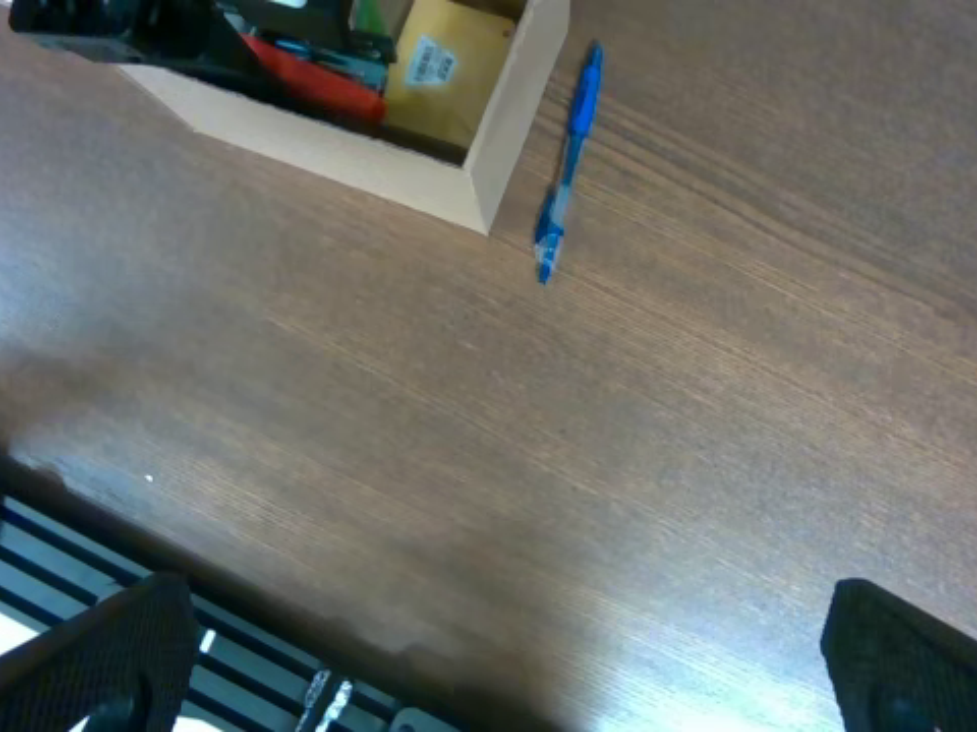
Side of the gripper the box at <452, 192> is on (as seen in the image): left
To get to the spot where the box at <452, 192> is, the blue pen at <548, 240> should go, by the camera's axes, 5.1 cm left, 1.6 cm up and 4.7 cm back.
